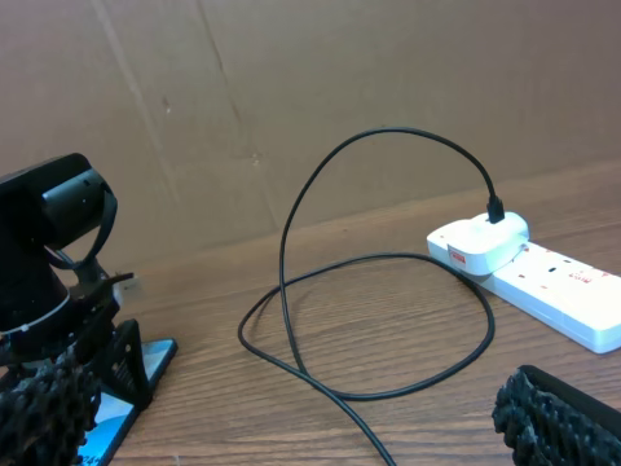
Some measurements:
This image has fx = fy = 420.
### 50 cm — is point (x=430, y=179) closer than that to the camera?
No

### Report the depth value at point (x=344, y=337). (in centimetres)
39.6

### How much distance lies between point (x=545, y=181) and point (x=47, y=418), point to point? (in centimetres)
60.2

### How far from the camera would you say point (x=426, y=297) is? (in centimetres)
41.3

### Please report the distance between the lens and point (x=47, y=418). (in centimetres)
7.7

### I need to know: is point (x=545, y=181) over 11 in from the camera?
Yes

